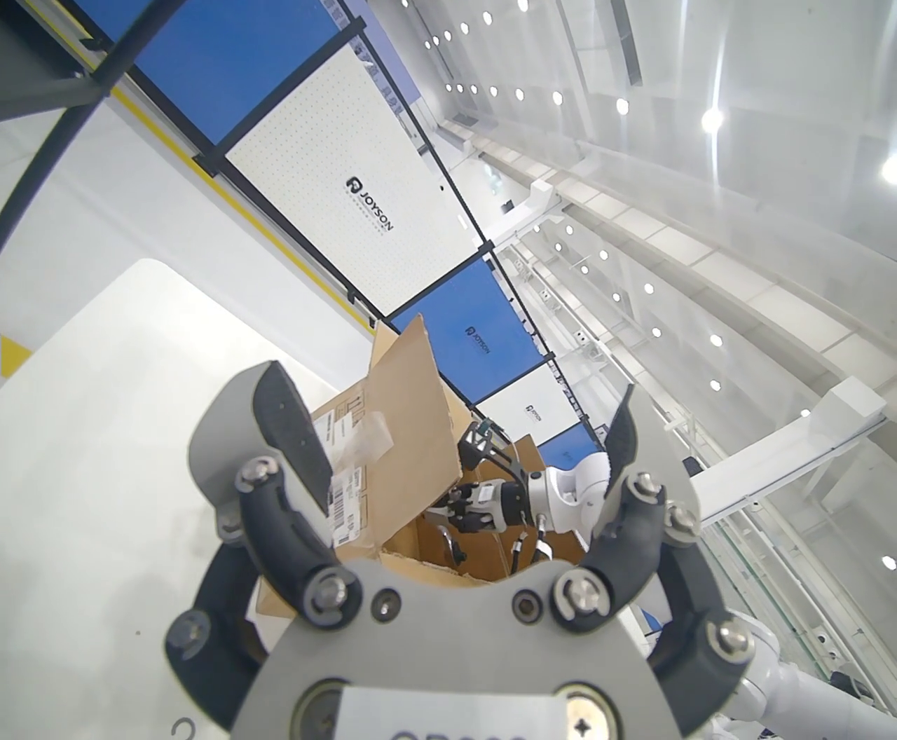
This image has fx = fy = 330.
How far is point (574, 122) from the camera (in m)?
6.624
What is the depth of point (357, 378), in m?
2.157
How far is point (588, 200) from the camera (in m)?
7.309
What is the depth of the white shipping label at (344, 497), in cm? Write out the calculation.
Physical size ≈ 7.3 cm
Edges: (344, 544), (345, 472)
Size in the image = √((345 − 344)² + (544 − 472)²) = 72 px
Depth = focal length × physical size ÷ size in the image = 330 × 7.3 ÷ 72 = 33.5 cm
